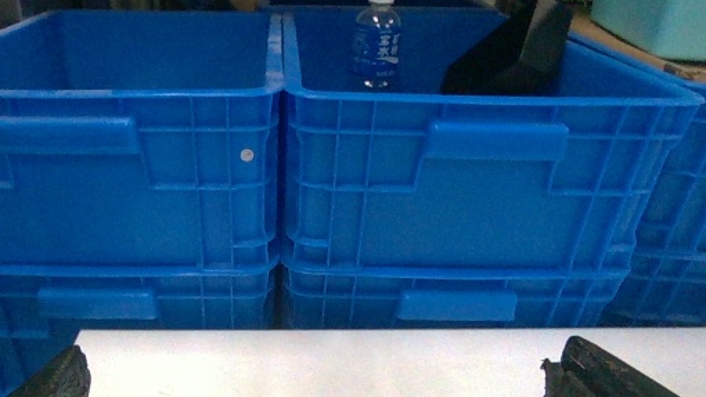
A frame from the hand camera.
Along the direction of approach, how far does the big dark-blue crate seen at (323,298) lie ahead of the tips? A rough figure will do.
0.33 m

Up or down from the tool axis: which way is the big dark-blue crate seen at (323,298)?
down

